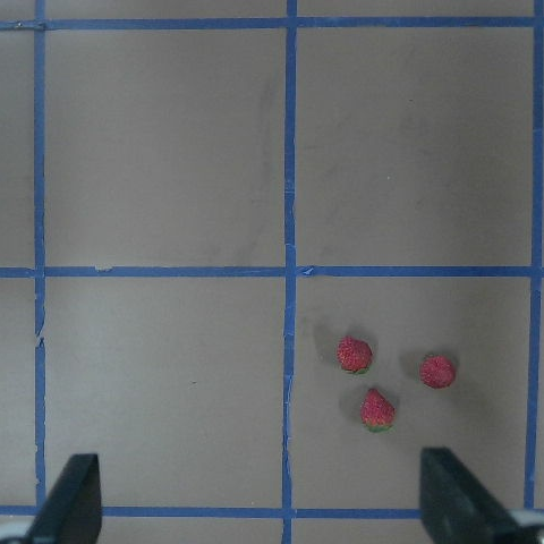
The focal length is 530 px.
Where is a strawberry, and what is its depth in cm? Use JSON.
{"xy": [377, 410], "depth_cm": 48.8}
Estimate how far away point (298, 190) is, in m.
0.506
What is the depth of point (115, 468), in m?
0.520
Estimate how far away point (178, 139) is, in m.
0.507
